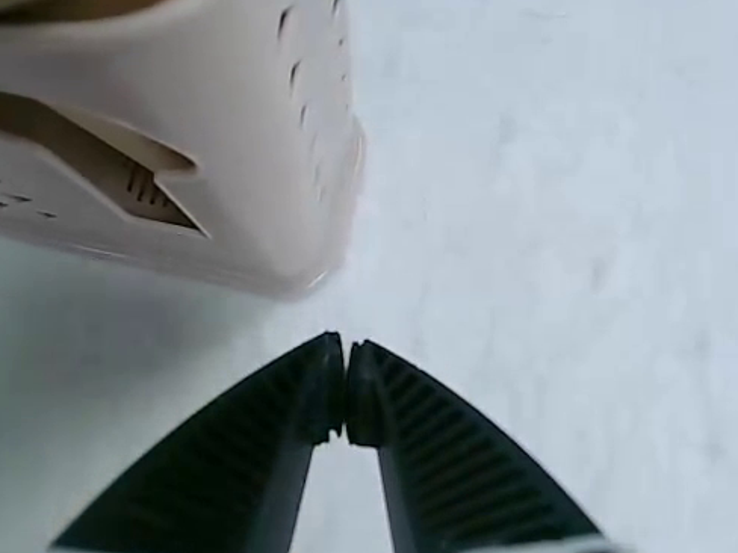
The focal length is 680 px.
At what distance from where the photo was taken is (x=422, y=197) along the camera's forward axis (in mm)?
240

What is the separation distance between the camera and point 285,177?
156mm

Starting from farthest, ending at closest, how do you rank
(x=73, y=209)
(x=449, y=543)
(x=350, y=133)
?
(x=350, y=133) > (x=73, y=209) > (x=449, y=543)

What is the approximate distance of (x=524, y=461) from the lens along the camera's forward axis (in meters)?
0.10

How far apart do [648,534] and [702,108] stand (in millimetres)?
148

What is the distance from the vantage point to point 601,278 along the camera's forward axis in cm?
23.0

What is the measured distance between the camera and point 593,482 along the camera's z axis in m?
0.21

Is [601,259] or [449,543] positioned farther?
[601,259]

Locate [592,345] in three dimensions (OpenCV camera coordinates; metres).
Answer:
(0.074, 0.023, 0.225)

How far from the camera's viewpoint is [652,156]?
239mm

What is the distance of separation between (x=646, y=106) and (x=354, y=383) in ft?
0.57

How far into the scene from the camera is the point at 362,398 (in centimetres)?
12.7

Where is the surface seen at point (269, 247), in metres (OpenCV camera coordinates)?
(-0.028, -0.008, 0.191)

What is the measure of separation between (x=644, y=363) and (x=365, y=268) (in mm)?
98

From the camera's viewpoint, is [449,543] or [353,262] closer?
[449,543]

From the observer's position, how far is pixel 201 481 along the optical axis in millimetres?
95

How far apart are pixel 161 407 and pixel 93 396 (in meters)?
0.02

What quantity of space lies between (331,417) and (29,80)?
0.07 meters

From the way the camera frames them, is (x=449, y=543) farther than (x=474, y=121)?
No

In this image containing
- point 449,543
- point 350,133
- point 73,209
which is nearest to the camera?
point 449,543

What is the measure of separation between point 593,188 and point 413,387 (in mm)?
145

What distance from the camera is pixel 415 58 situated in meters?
0.25

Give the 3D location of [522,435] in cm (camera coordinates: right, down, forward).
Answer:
(5.0, 5.2, 22.0)
